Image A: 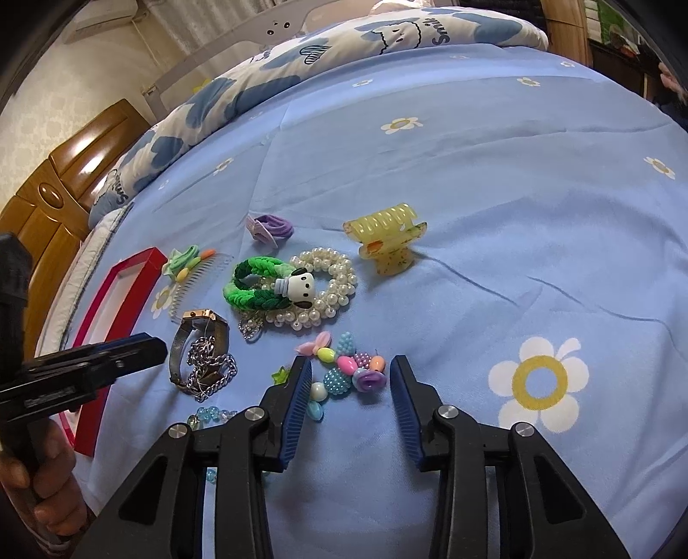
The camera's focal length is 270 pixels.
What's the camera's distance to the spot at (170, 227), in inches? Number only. 14.0
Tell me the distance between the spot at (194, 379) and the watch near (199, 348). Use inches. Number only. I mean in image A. 1.0
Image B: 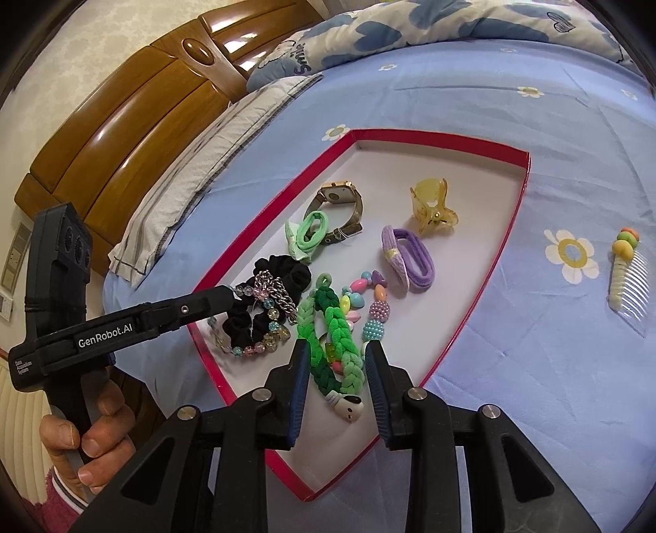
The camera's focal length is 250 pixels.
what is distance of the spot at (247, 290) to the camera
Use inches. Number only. 8.0
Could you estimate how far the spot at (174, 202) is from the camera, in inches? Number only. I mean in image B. 17.0
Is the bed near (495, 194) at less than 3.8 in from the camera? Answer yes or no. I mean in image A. No
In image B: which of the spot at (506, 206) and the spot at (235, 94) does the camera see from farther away spot at (235, 94)
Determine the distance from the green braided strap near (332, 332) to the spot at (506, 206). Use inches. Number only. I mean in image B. 6.4
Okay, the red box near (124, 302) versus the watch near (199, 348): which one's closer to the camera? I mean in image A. watch
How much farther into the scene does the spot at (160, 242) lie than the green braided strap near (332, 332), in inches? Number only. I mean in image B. 10.1
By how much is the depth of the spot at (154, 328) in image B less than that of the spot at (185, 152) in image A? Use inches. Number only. 23.4
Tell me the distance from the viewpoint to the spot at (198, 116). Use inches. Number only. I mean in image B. 27.5
